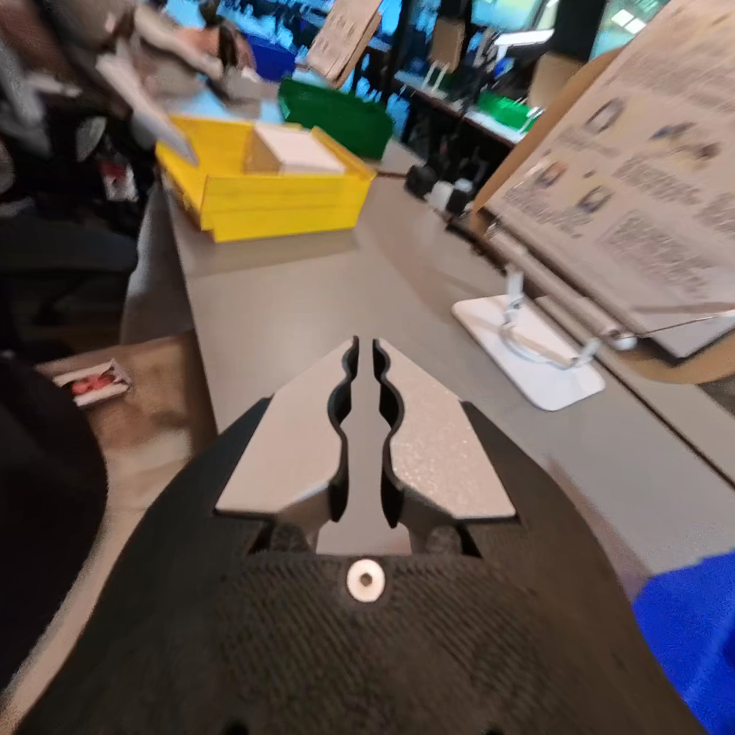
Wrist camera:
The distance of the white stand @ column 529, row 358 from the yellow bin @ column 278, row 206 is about 45.2 cm.
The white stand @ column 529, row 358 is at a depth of 47.2 cm.
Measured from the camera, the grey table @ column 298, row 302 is 43.3 cm away.
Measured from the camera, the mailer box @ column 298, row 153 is 49.5 cm away.
